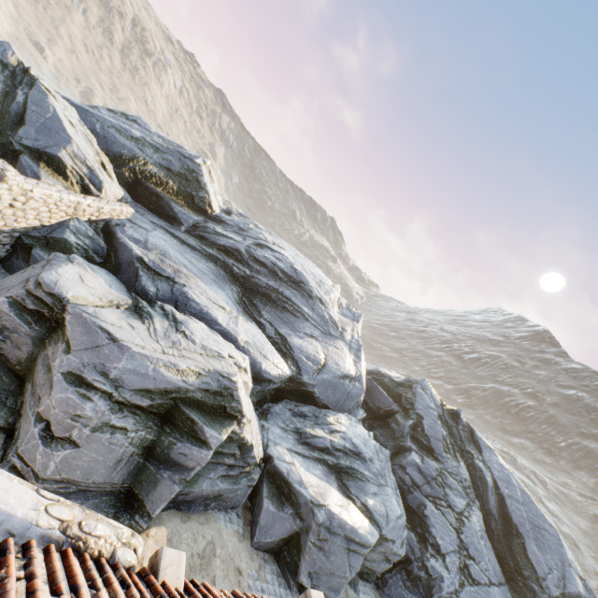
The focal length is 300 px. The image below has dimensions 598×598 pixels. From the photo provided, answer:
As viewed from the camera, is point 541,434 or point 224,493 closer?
point 224,493

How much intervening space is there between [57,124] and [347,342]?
16068mm

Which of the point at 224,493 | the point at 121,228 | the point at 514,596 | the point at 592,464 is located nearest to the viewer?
the point at 224,493

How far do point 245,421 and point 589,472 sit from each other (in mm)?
84418

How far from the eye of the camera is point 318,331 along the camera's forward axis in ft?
54.6

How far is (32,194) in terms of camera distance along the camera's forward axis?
8422mm

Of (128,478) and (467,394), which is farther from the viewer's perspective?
(467,394)

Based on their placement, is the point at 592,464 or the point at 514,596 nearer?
the point at 514,596

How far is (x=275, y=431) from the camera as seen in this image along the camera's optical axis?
11.7 metres

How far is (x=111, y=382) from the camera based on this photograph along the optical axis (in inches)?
239

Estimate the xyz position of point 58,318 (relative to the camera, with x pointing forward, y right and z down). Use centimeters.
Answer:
(696, -560, 45)

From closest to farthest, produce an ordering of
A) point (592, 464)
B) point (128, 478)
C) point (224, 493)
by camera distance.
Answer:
point (128, 478), point (224, 493), point (592, 464)

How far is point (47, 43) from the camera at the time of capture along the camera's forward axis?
67375 millimetres

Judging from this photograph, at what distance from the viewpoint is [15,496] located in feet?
10.7

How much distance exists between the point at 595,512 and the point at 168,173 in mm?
76008

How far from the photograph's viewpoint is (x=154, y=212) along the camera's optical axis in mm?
15977

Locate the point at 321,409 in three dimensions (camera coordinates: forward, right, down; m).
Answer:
(14.31, 1.10, 5.30)

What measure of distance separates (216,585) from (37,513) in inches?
242

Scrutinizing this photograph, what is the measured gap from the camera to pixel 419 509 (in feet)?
44.6

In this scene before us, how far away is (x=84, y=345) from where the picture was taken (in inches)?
248

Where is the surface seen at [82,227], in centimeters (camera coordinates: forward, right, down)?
(1090, -788, -261)

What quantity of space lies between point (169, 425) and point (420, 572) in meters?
12.2

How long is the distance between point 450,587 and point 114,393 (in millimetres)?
14361
